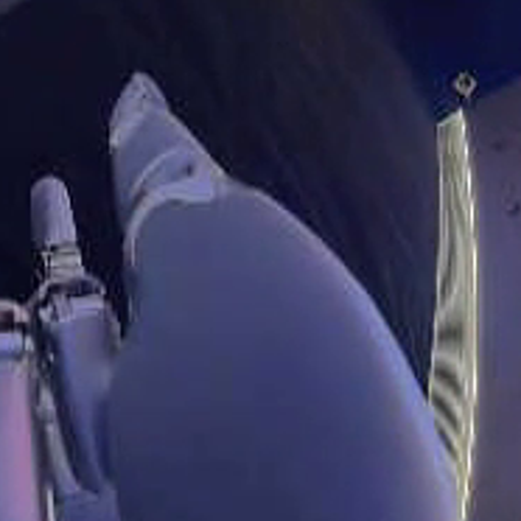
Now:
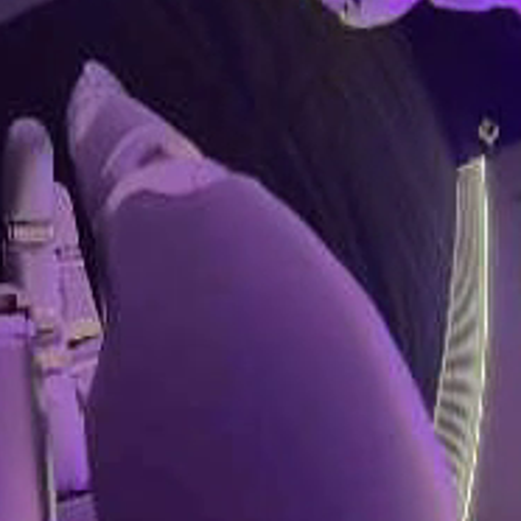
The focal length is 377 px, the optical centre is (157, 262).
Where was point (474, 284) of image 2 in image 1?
[460, 240]
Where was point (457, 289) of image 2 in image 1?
[444, 248]
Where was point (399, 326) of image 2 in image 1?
[386, 293]
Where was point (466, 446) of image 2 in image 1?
[461, 405]
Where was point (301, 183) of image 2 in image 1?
[273, 164]
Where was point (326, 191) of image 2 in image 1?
[301, 169]
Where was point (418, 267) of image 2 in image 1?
[403, 232]
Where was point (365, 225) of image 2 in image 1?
[344, 197]
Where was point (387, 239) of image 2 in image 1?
[369, 208]
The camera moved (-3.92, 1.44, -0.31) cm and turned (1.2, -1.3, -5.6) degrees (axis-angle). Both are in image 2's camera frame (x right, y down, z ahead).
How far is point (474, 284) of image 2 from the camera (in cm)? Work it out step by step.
Same point in image 1: (460, 240)
Lens distortion: too large to triangulate
Depth: about 187.7 cm
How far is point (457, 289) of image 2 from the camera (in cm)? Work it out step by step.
Same point in image 1: (444, 248)
Lens distortion: too large to triangulate
Depth: about 193.9 cm
